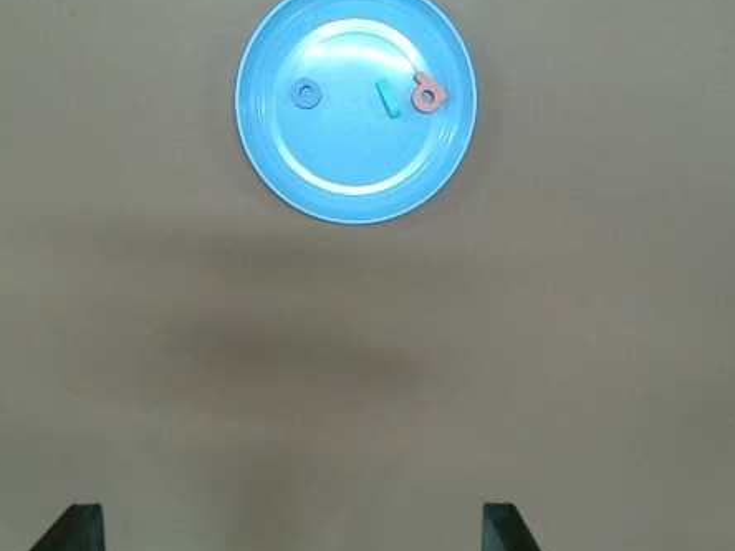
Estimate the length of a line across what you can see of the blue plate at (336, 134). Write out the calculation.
Real span ≈ 19.7 cm
Edges: (235, 100), (475, 100)
Span in pixels = 475 - 235 = 240 px
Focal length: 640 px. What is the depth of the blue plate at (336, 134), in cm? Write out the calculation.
Depth = focal length × real span / span in pixels = 640 × 19.7 / 240 = 52.5 cm
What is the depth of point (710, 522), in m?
0.67
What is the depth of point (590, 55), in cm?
54.0
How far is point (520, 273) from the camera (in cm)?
59.0
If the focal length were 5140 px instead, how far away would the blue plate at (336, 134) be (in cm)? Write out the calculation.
Depth = focal length × real span / span in pixels = 5140 × 19.7 / 240 = 421.9 cm
